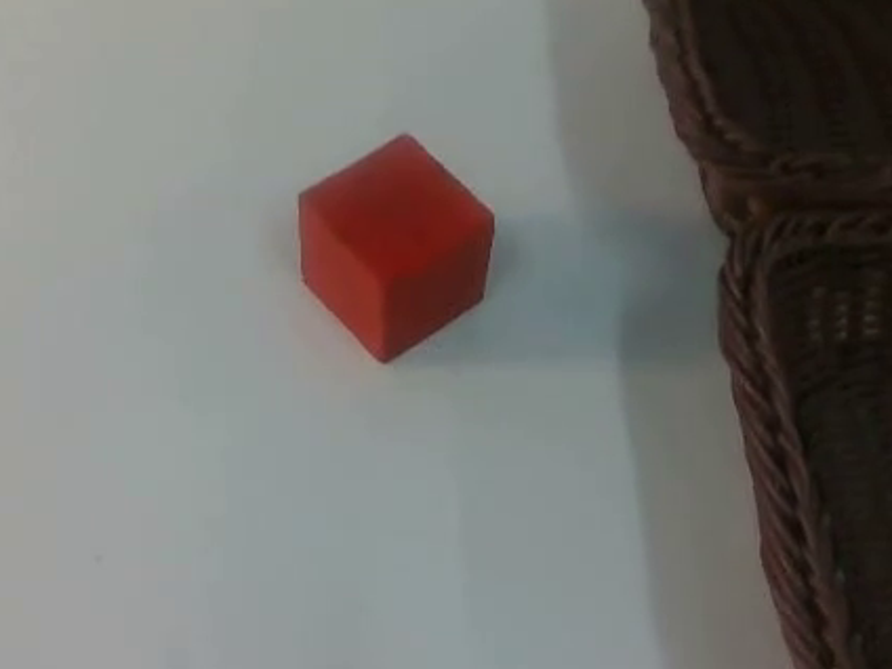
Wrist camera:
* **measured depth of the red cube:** 42.9 centimeters
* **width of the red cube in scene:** 6.6 centimeters
